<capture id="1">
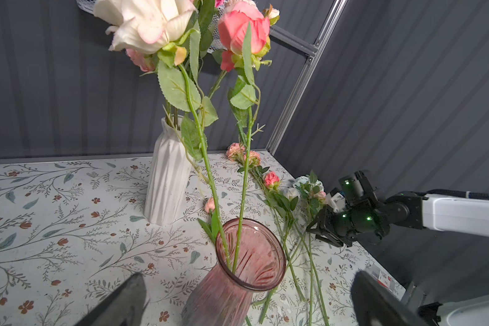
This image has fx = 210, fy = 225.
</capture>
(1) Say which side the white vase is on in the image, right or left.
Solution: Left
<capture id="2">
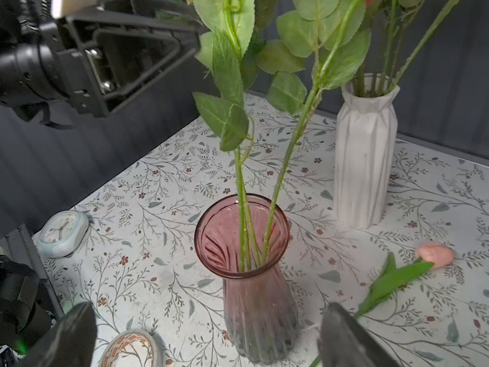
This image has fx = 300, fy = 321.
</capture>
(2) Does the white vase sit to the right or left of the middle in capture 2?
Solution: Right
